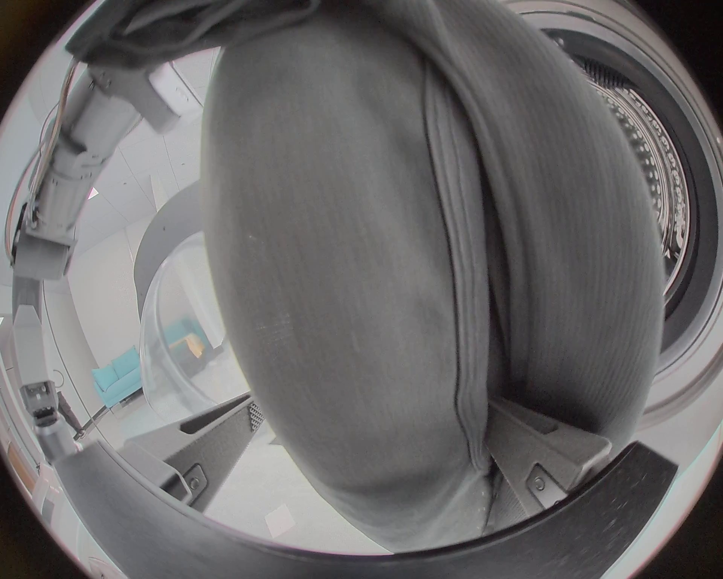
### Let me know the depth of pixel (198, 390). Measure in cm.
The range from the camera to pixel (198, 390) is 25.0 cm.

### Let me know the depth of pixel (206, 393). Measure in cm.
The range from the camera to pixel (206, 393) is 25.3 cm.

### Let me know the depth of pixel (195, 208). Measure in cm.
The range from the camera to pixel (195, 208) is 20.2 cm.

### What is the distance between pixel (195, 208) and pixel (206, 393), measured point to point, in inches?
distance from pixel (195, 208) to pixel (206, 393) is roughly 11.6 in

